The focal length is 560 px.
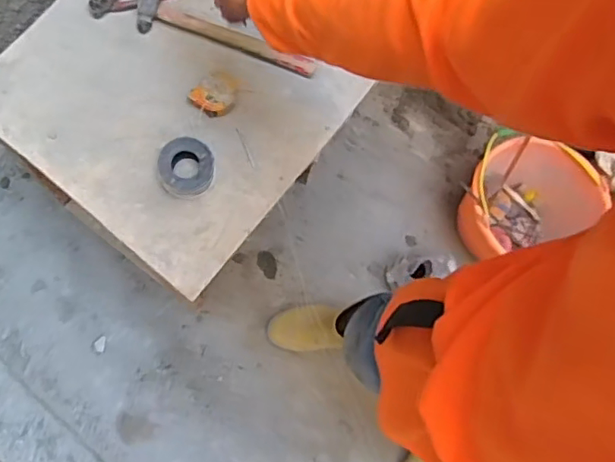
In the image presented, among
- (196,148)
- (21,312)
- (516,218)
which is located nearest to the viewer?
(196,148)

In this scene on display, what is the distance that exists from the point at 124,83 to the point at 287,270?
0.65m

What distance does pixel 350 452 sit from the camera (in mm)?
1289

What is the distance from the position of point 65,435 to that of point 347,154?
0.95 m

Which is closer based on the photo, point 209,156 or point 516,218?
point 209,156

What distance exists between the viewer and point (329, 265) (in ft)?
4.56

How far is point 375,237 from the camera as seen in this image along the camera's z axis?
141.9 cm

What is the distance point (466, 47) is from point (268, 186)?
1.690 ft

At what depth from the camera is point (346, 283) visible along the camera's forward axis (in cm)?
138.4

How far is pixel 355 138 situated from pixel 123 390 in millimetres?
847

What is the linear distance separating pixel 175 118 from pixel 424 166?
2.614 feet

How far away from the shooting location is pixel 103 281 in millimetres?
1302

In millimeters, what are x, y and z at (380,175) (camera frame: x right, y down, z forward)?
(179, -144, 1460)

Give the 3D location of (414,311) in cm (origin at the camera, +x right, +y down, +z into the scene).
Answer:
(9.3, 7.0, 53.0)

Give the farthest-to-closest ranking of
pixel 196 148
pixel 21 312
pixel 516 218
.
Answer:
pixel 516 218
pixel 21 312
pixel 196 148

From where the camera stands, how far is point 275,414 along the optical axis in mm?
1304

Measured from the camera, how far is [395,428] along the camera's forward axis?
0.60 metres

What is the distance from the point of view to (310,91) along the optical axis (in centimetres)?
89.6

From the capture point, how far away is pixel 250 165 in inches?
33.82

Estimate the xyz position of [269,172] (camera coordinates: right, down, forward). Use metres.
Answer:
(-0.061, -0.093, 0.860)

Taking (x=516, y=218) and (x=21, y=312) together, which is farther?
(x=516, y=218)

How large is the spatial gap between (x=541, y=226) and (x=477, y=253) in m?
0.16

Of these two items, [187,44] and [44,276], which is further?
[44,276]
